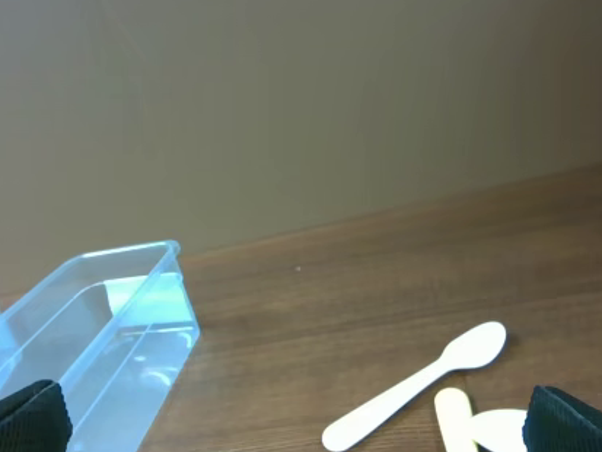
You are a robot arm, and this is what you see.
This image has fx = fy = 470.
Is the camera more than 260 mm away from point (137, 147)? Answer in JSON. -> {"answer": true}
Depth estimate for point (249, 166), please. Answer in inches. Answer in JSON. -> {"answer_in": 24.1}
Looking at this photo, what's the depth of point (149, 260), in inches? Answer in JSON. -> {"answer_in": 17.8}
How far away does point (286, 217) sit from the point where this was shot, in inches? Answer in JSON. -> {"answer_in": 25.2}
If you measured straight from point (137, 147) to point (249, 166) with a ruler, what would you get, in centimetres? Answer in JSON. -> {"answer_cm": 14.5}
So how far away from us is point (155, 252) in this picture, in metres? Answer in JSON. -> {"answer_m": 0.447}
